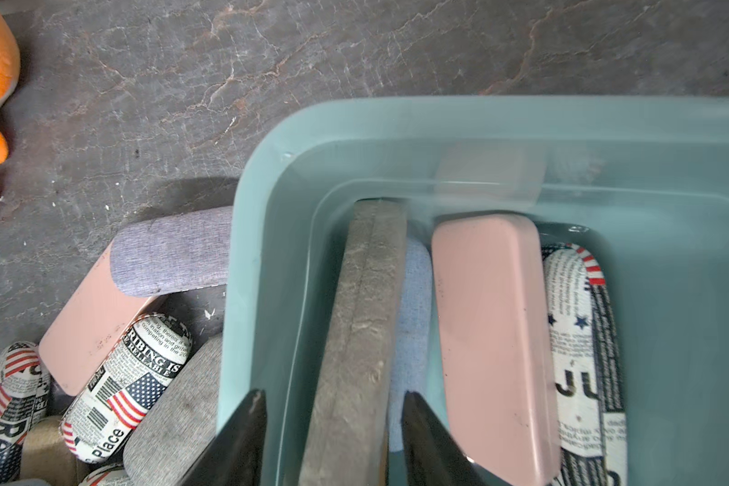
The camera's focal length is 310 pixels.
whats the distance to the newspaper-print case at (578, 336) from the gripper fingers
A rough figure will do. 7 in
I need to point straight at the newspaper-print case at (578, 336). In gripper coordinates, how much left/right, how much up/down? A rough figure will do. right by 6 in; down by 2 in
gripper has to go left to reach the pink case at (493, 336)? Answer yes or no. no
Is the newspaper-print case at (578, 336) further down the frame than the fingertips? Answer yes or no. no
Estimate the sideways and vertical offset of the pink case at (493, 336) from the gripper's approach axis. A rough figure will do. right by 4 in; down by 2 in
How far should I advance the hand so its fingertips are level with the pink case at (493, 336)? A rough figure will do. 3 in
